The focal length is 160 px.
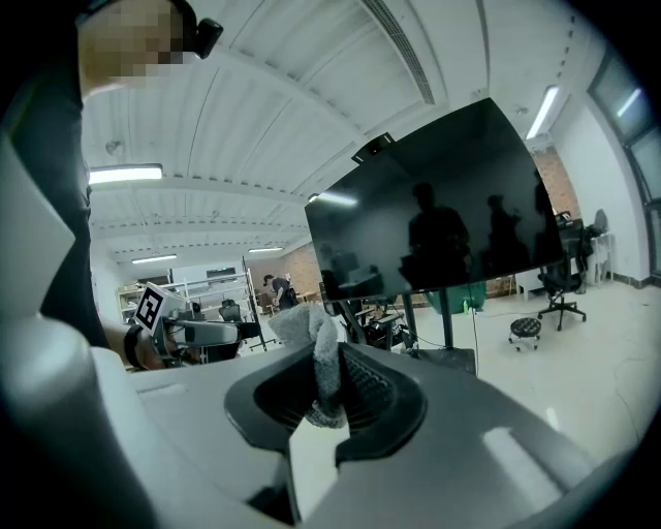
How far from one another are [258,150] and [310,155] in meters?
0.743

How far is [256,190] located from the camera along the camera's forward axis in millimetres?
2406

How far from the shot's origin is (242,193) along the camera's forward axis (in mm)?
2238

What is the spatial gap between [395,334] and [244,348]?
3159 millimetres

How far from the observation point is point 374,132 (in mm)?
1781

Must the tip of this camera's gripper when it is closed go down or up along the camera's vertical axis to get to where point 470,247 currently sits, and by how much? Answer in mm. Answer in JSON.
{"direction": "up", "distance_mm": 124}

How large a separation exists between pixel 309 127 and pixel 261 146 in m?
0.652

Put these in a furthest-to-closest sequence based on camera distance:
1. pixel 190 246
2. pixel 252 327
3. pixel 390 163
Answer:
pixel 190 246 → pixel 390 163 → pixel 252 327

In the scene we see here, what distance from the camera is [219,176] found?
6.099 ft

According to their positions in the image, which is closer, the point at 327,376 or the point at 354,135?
the point at 327,376

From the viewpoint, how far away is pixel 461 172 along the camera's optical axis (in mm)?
465

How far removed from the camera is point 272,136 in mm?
1547

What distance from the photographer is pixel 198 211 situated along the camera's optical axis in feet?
7.954

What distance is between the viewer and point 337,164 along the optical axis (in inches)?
91.94

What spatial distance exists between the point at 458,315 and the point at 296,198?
375.7cm

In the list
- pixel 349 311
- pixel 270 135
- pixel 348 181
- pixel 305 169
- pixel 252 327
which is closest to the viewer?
pixel 252 327

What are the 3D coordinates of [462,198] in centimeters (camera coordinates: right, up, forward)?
(51.7, 26.4, 48.7)

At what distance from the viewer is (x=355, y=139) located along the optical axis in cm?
174.1

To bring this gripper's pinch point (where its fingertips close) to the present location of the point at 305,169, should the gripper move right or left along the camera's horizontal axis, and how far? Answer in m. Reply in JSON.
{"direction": "left", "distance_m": 0.428}

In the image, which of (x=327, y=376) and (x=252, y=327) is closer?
(x=327, y=376)

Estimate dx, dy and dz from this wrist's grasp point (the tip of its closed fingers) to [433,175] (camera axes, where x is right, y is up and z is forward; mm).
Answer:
(440, 438, 437)

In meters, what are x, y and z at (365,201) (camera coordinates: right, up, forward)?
(0.177, 0.336, 0.785)

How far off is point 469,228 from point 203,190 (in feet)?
9.621

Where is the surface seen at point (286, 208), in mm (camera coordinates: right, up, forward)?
(-1018, 1294, 3344)

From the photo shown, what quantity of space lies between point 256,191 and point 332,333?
2.957 meters

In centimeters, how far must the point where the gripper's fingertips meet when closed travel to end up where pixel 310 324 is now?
1.3

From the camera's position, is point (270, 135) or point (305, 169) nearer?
point (270, 135)
